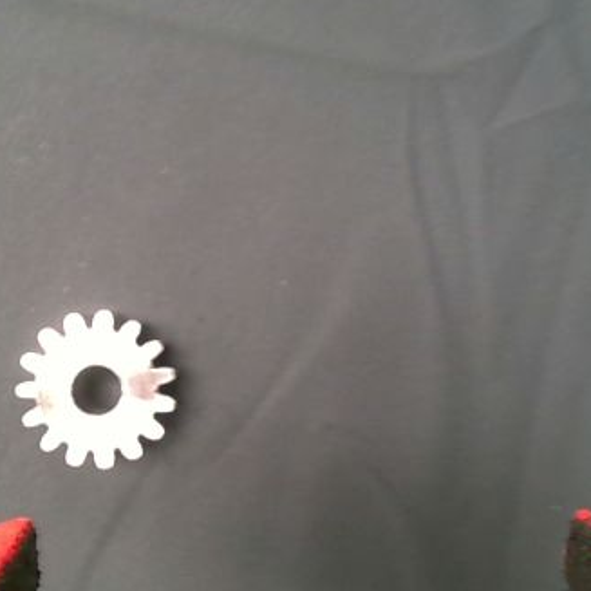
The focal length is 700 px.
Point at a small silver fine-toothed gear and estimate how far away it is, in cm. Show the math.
Location: (85, 347)
Edges: (41, 330), (140, 438)
Span in the image = sqrt((140 - 41)^2 + (438 - 330)^2) = 147 px
Physical span ≈ 4.8 cm
Depth = focal length * physical span / span in the image = 700 * 4.8 / 147 = 22.9 cm
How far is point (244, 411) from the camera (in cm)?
25.9
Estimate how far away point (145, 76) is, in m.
0.25
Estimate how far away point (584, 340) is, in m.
0.27
